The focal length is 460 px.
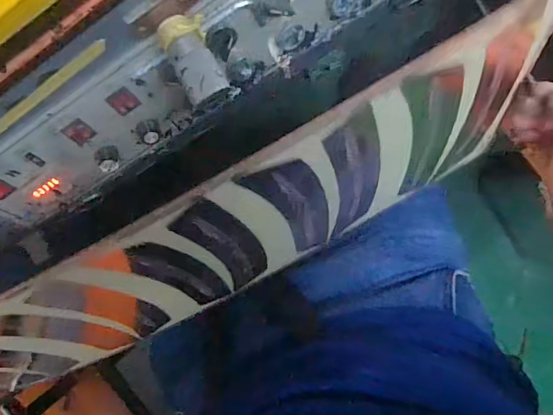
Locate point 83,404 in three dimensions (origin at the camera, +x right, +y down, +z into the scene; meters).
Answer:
(-0.390, 0.396, 0.861)

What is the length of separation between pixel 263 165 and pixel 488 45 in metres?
0.17

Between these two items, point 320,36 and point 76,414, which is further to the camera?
point 76,414

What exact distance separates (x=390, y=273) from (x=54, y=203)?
40.2cm

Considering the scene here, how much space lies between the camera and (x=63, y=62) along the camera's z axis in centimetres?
38.2

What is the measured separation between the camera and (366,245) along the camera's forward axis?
53.1 cm

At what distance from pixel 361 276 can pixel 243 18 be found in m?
0.29

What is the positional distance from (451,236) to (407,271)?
8.6cm

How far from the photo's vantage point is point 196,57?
0.36m

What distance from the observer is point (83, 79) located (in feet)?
1.37

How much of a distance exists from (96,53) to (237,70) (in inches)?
5.70

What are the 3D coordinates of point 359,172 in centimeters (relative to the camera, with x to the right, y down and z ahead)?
(6.7, -2.9, 40.6)

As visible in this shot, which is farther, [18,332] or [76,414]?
[76,414]

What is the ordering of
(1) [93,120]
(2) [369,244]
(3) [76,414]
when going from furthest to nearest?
1. (3) [76,414]
2. (2) [369,244]
3. (1) [93,120]

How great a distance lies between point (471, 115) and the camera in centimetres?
42.0

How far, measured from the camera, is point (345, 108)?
0.30 metres

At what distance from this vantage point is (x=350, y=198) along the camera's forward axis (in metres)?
0.44

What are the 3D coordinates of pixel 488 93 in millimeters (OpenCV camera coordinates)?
(165, -89, 394)

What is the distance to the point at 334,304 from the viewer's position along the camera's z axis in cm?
48.6

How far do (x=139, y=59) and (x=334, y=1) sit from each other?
199mm

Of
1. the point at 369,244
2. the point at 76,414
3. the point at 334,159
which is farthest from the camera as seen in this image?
the point at 76,414

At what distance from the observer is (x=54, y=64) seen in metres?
0.38
